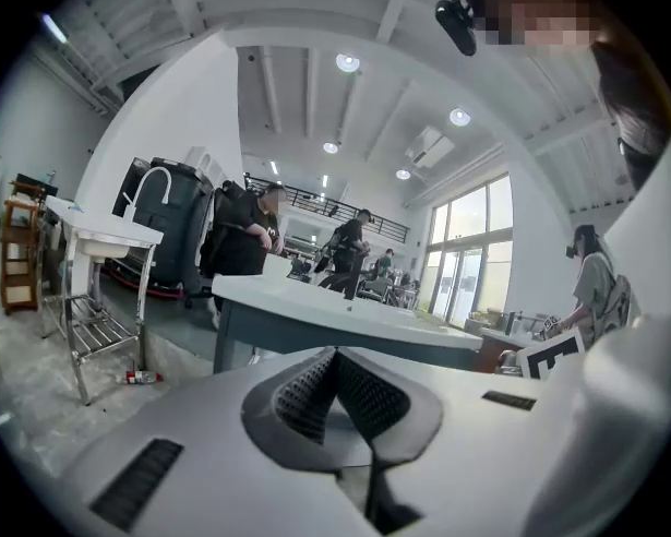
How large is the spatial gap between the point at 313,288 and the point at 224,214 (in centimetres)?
91.3

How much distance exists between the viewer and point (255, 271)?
110.4 centimetres

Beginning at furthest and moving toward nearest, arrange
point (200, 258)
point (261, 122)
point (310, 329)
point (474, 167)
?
point (261, 122), point (474, 167), point (200, 258), point (310, 329)

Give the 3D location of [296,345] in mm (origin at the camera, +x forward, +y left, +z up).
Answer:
(292, 74, -146)

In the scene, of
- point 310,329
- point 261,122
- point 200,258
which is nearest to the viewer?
point 310,329

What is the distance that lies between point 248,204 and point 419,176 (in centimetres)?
635.4

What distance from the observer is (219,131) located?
6.836 feet

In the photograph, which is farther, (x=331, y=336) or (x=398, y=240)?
(x=398, y=240)

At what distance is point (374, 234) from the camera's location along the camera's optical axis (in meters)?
6.57

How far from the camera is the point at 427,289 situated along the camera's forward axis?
538.1cm

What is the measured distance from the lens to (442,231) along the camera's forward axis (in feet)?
17.34

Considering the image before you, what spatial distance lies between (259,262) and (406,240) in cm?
688.0

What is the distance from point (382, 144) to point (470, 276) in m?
5.41

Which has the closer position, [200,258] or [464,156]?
[200,258]

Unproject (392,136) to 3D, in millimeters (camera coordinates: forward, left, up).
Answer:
(4761, -2013, 4629)

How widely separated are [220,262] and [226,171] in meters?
3.10

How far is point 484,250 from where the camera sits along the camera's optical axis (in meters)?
3.46

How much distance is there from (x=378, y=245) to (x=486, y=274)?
4.07 m

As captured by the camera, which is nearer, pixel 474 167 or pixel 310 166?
pixel 474 167

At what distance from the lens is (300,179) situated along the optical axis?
6.40m

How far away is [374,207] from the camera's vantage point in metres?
6.67

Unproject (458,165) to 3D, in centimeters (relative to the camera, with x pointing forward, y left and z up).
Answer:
(399.7, -387.6, 323.0)

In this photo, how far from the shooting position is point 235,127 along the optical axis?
2421 mm
